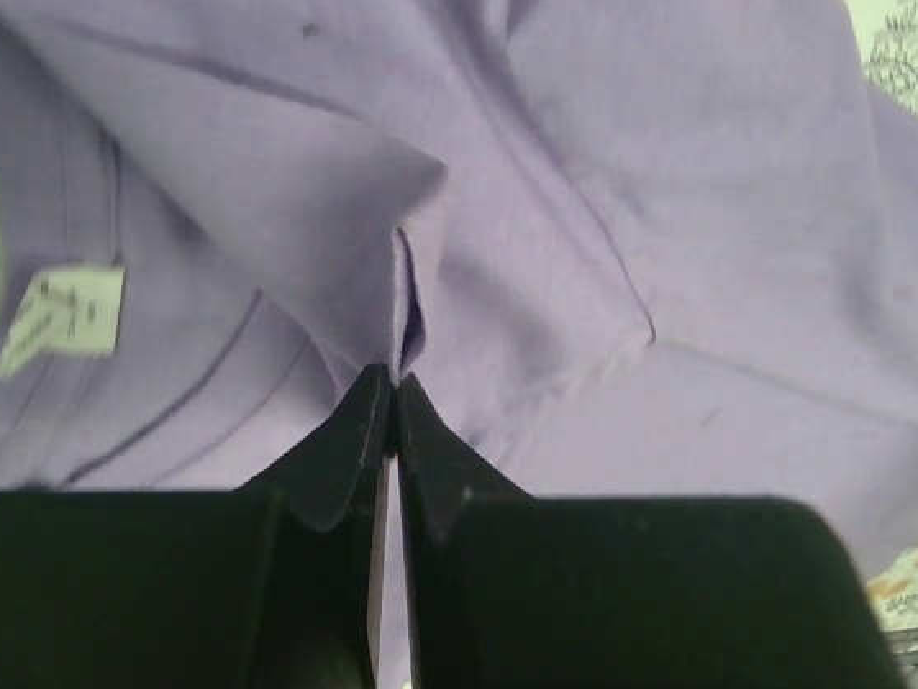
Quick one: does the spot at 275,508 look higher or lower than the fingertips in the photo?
The spot at 275,508 is lower in the photo.
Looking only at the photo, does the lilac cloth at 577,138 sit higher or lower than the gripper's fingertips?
The lilac cloth at 577,138 is higher in the photo.
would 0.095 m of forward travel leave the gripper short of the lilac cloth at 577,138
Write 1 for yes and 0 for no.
0
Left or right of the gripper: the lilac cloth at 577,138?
Right, I think.
